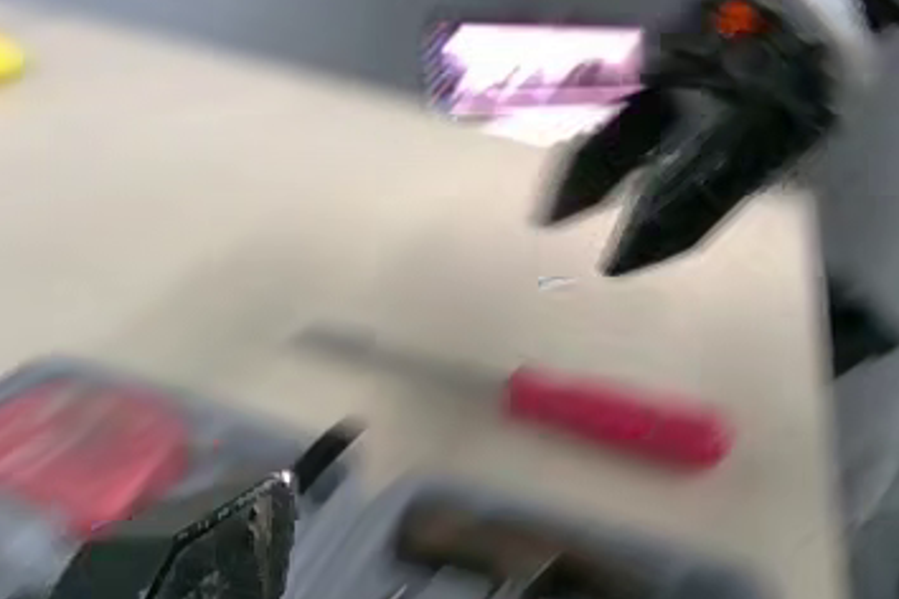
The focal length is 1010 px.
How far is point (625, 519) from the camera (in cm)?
31.9
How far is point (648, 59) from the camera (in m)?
0.340
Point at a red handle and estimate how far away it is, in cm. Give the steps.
Position in the image: (666, 430)
Opposite edges: (507, 393), (729, 445)
Apparent size = √((729 - 507)² + (445 - 393)²) = 228 px
True size ≈ 8.4 cm
Depth = focal length × true size / apparent size = 1010 × 8.4 / 228 = 37.2 cm
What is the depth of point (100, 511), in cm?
25.4
